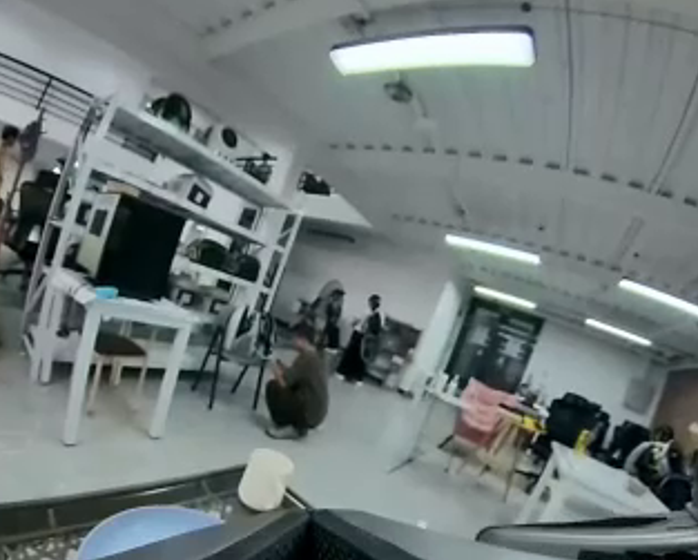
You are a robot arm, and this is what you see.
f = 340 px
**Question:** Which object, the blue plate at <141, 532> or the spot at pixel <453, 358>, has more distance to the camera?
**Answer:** spot at pixel <453, 358>

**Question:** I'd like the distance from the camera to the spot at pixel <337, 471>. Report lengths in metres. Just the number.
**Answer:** 2.07

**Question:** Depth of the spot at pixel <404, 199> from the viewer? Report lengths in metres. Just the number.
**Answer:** 4.70

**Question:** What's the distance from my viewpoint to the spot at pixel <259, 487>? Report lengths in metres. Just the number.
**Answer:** 0.50

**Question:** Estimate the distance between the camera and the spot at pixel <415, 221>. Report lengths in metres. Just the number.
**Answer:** 5.34

